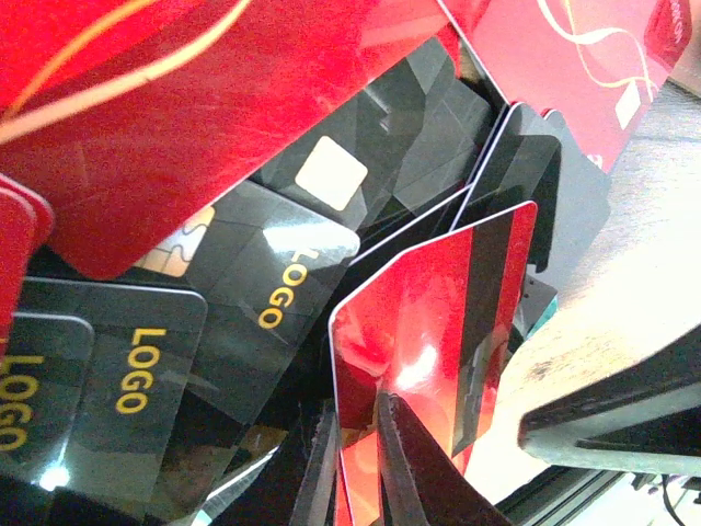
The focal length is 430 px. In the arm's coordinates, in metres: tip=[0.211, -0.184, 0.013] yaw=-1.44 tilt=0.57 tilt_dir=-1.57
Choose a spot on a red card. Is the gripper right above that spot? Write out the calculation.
Red card: at (420, 334)
Where the gripper would land: (357, 423)
Offset right in the image ≈ 0.015 m
Offset up in the image ≈ 0.020 m
Image right, in the arm's axes = (cos(yaw), sin(yaw)) = (cos(-1.44), sin(-1.44)) = (0.130, -0.991)
Image up, in the arm's axes = (-sin(yaw), cos(yaw)) = (0.991, 0.130)
Move = offset right * image right + offset up * image up = 0.015 * (0.130, -0.991) + 0.020 * (0.991, 0.130) = (0.022, -0.012) m
Goal = tip + move = (0.211, -0.184) + (0.022, -0.012) = (0.233, -0.196) m
Distance to move = sqrt(0.022^2 + (-0.012)^2) = 0.025 m
Lined up (within 0.02 m)? 0.025 >= 0.02, so no
